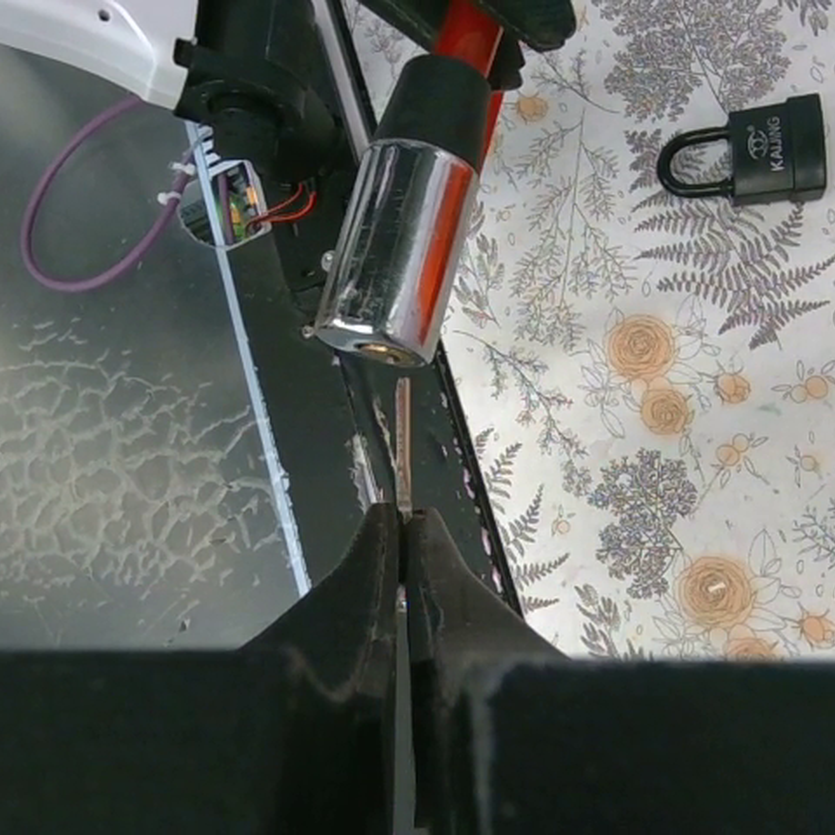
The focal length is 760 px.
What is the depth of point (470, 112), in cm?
15.0
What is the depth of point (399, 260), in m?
0.142
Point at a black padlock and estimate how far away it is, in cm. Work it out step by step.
Pixel: (774, 134)
Edge pixels: (736, 111), (745, 205)
Span in the image = sqrt((745 - 736)**2 + (205 - 111)**2) = 94 px
Real span ~ 5.4 cm
Distance from the camera = focal length * real span / span in the image = 760 * 5.4 / 94 = 43.7 cm
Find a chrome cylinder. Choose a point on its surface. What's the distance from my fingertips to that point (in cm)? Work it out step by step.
Where the fingertips would meet: pixel (406, 518), depth ~ 14.9 cm
Chrome cylinder: pixel (390, 277), depth ~ 14.2 cm
Forward = object depth - fingertip depth = 14.2 - 14.9 = -0.7 cm
Right of the fingertips ~ -0.3 cm
Down from the fingertips ~ -4.6 cm
Total distance = sqrt(forward**2 + right**2 + down**2) = sqrt((-0.7)**2 + (-0.3)**2 + (-4.6)**2) = 4.7 cm
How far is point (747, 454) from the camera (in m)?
0.425
